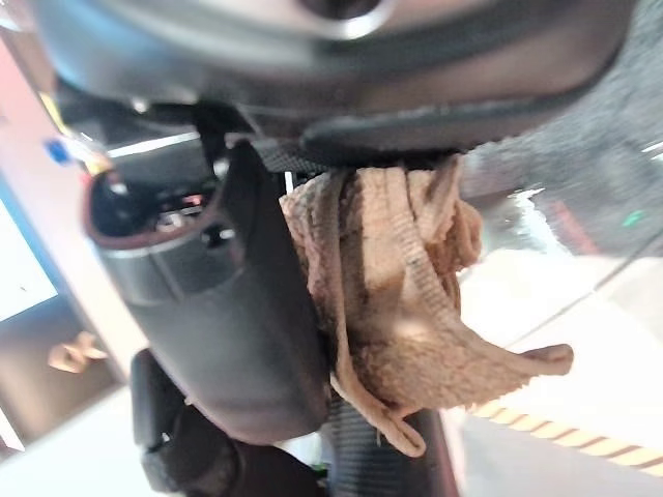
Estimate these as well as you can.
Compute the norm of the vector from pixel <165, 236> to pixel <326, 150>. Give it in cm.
around 3.7 centimeters

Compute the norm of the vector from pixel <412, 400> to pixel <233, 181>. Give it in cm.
around 7.3 centimeters

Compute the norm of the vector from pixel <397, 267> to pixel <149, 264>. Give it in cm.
around 5.0 centimeters

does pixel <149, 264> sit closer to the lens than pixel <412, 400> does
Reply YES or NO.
YES

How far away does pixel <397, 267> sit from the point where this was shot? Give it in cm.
around 7.2 centimeters

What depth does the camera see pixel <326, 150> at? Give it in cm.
around 6.8 centimeters

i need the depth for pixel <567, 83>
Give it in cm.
around 5.0 centimeters

